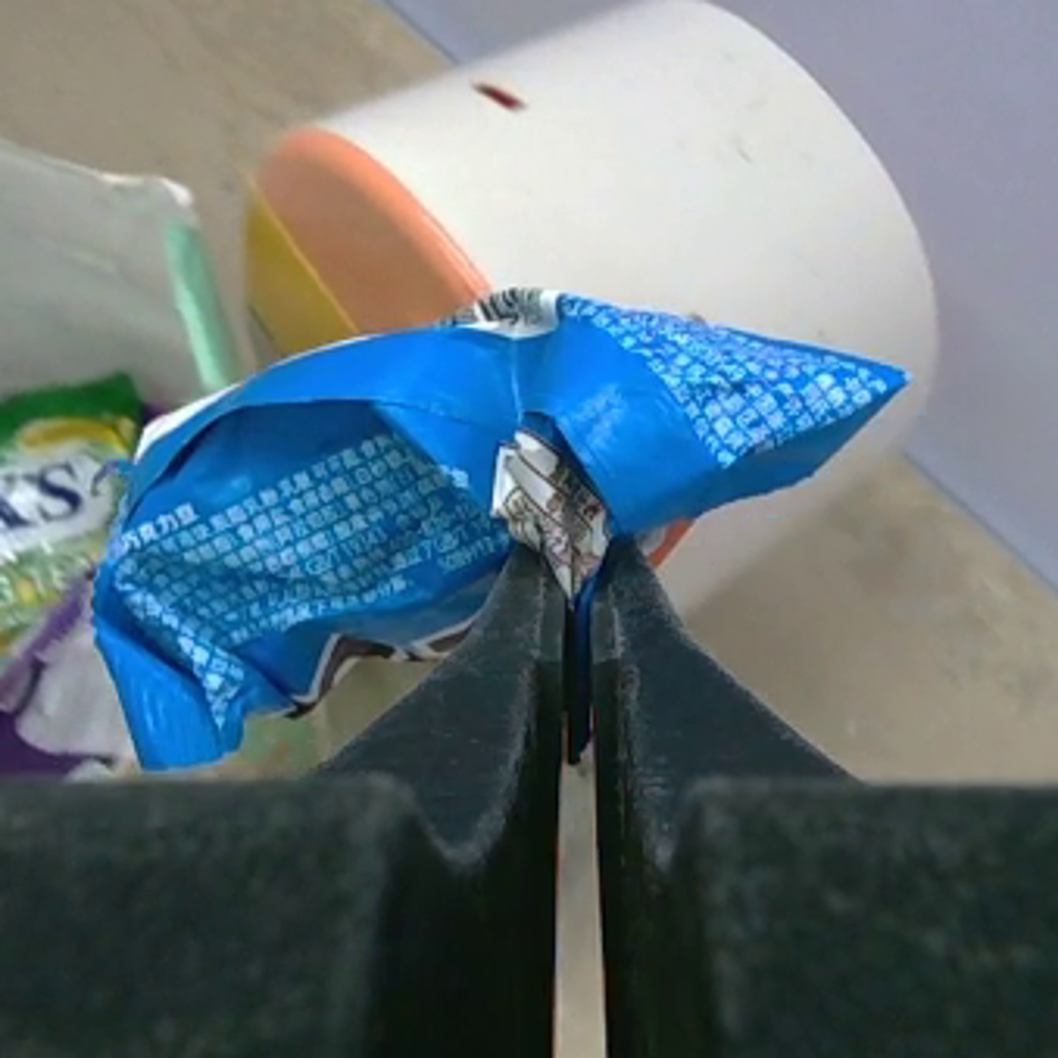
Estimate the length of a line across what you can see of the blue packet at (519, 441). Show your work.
Physical span ≈ 8.6 cm
Endpoints: (99, 626), (759, 337)
Apparent span = √((759 − 99)² + (626 − 337)²) = 721 px
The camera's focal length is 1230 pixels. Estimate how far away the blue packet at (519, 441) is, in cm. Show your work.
Distance = focal length × physical span ÷ apparent span = 1230 × 8.6 ÷ 721 = 14.7 cm
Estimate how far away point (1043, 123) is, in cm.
52.3
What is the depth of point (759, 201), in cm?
41.7
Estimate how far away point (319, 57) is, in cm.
71.4
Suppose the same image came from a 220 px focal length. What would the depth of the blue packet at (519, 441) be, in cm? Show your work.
Distance = focal length × physical span ÷ apparent span = 220 × 8.6 ÷ 721 = 2.6 cm
